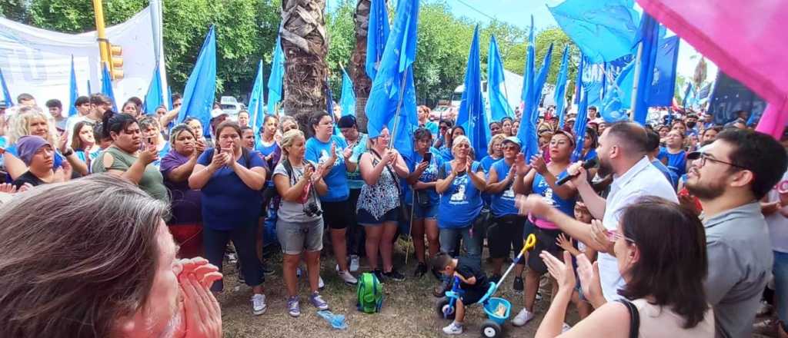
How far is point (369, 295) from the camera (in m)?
3.939
